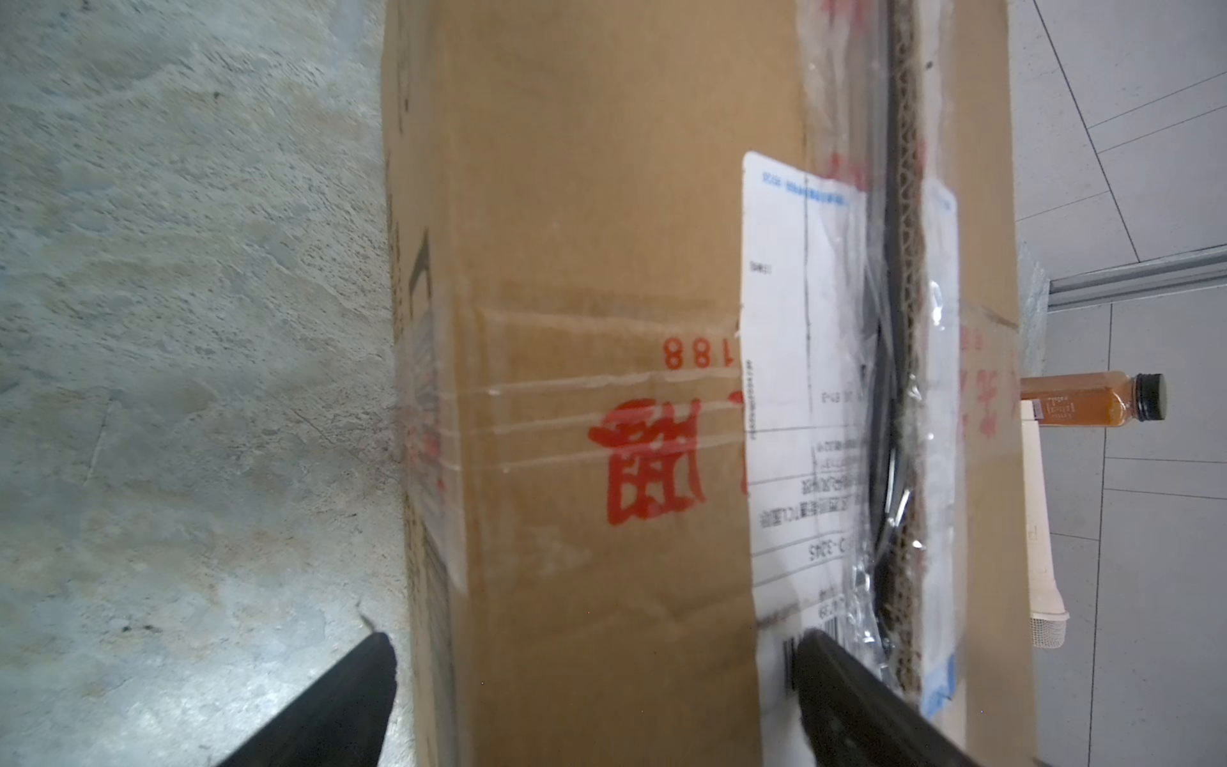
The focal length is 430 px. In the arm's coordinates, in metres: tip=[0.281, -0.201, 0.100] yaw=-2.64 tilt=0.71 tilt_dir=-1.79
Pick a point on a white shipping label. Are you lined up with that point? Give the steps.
White shipping label: pixel (796, 398)
Where the gripper would land if it went straight down: (587, 657)
Gap right in the picture: about 0.037 m
Gap up in the picture: about 0.053 m
Picture right, in the arm's axes = (cos(yaw), sin(yaw)) = (cos(-2.64), sin(-2.64)) = (-0.877, -0.481)
Picture up, in the arm's axes = (-sin(yaw), cos(yaw)) = (0.481, -0.877)
Move = gap right * picture right + gap up * picture up = 0.037 * (-0.877, -0.481) + 0.053 * (0.481, -0.877) = (-0.007, -0.064) m
New position = tip + move = (0.281, -0.201) + (-0.007, -0.064) = (0.274, -0.265) m
Distance to move = sqrt((-0.007)^2 + (-0.064)^2) = 0.064 m
Lined up (within 0.02 m)? 0.064 >= 0.02, so no
